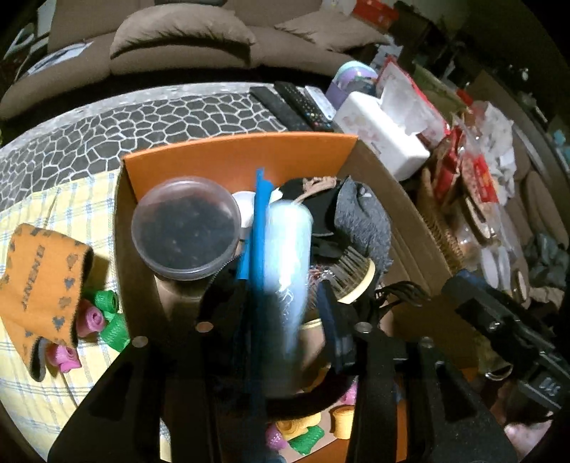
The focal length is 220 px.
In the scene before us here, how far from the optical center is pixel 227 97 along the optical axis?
0.338m

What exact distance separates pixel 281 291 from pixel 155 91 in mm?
416

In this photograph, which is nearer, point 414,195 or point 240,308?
point 240,308

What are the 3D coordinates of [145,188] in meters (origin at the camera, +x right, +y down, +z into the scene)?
(-0.116, -0.040, 0.158)

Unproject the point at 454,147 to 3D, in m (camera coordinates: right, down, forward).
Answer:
(0.262, -0.135, 0.241)

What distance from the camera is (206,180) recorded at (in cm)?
17.7

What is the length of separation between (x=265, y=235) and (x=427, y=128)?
33.7 centimetres

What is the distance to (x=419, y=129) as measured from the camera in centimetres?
27.9

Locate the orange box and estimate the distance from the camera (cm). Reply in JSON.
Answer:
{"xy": [232, 160], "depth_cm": 17.7}

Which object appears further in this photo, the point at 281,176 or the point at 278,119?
the point at 278,119

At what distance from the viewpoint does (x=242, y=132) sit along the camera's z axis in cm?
30.0

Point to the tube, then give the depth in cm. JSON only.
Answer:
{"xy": [289, 256], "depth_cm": 12.8}

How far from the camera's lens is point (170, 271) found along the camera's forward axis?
0.136 m

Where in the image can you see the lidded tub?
(185, 228)

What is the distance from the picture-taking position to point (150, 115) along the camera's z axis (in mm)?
259

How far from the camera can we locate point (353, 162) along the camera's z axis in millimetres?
217

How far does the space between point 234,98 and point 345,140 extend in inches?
10.19

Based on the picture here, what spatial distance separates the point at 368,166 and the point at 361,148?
2.1 centimetres

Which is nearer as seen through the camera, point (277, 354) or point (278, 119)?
point (277, 354)

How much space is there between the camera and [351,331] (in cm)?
7.5
